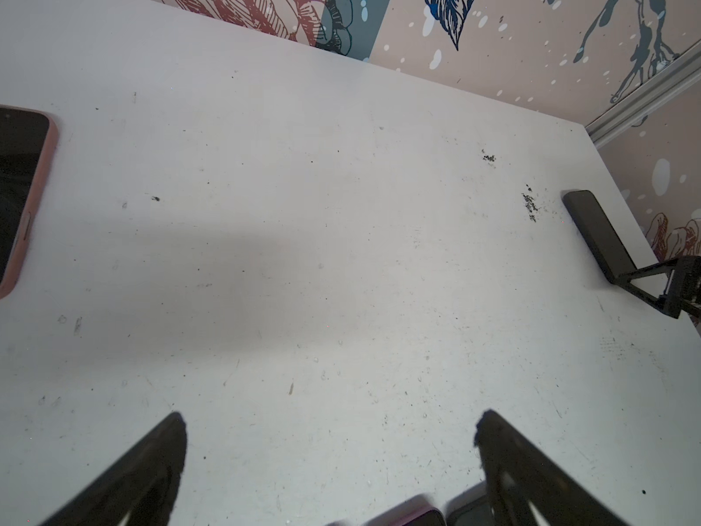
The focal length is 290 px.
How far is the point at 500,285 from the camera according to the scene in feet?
1.25

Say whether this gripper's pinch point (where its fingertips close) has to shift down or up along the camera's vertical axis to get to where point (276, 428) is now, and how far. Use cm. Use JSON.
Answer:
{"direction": "down", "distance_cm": 6.8}

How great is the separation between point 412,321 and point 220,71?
34.2 centimetres

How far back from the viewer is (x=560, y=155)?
22.59 inches

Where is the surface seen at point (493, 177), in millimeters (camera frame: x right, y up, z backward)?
(217, 122, -464)

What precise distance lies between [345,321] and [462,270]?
16.8 centimetres

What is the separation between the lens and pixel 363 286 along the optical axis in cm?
30.1

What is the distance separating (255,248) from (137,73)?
0.704 feet

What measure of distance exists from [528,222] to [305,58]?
1.273 ft

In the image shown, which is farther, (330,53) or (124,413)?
(330,53)

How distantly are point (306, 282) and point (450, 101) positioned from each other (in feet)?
1.33

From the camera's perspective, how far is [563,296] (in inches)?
16.53

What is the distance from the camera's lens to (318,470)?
0.23m

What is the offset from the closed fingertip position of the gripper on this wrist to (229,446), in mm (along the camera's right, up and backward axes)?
(-79, -73, -113)

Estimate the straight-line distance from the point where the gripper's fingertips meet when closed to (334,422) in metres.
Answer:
0.16

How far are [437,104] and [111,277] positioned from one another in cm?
48.7

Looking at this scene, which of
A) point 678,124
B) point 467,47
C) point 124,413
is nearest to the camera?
point 124,413

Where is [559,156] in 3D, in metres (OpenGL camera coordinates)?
(0.386, 0.185, -0.572)

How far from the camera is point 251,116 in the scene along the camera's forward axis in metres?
0.32

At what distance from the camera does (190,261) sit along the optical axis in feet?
0.80

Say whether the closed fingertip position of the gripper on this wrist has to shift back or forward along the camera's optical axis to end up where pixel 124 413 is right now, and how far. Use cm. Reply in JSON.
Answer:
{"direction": "forward", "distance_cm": 9.5}

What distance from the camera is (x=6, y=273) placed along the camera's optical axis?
0.600 ft

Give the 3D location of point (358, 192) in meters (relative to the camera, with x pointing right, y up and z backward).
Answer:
(0.008, 0.078, -0.345)

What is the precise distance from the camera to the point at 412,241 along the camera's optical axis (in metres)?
0.35

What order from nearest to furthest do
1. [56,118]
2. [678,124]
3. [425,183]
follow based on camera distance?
[56,118] < [425,183] < [678,124]

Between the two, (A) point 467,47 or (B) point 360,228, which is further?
(A) point 467,47

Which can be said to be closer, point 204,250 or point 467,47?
point 204,250
